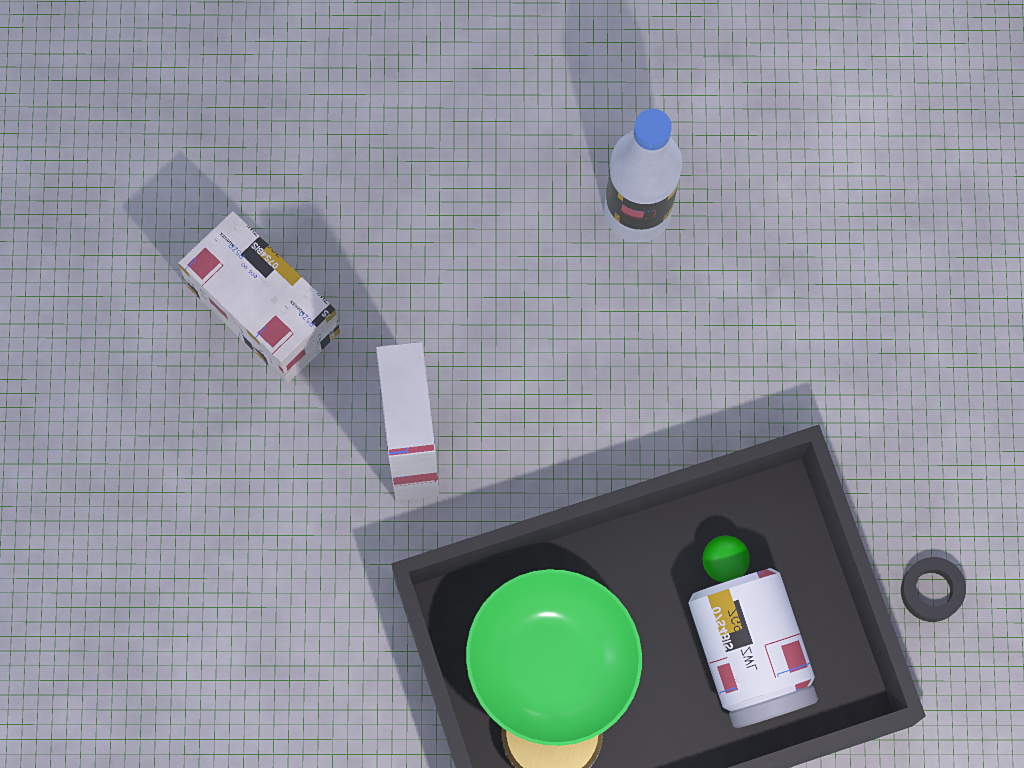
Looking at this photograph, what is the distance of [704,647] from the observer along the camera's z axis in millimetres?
2311

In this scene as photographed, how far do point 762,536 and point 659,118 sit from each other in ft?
1.282

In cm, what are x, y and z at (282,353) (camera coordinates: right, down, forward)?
(-19.4, -2.6, 235.8)

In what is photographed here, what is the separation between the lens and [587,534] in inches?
94.61

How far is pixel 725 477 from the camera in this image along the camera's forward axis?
238.5 cm

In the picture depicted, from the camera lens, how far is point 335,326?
2415 millimetres

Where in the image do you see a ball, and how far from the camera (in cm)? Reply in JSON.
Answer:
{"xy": [726, 558], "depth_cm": 234.2}

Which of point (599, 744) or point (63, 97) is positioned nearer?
point (599, 744)

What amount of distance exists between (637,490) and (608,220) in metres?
0.264

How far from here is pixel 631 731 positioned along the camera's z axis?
2364 mm

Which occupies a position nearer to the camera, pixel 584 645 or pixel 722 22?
pixel 584 645

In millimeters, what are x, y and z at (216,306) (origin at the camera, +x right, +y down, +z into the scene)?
(-255, -67, 2402)

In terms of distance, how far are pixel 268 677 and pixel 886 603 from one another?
0.534 meters

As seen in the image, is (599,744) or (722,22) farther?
(722,22)

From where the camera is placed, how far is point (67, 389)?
7.978 feet

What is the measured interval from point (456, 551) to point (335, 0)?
0.536 m

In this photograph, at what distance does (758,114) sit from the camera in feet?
8.192

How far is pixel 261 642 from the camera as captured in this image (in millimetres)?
2381
